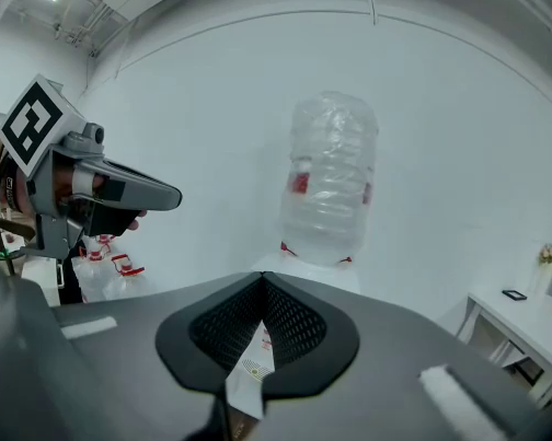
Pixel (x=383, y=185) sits 57.5 centimetres from the camera.
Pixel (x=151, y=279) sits 96.7 centimetres from the camera.
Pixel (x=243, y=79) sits 64.2 centimetres from the camera.
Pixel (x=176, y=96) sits 75.5 centimetres from the camera.
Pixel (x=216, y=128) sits 71.1 centimetres from the camera.
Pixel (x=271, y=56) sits 59.1 centimetres from the camera.
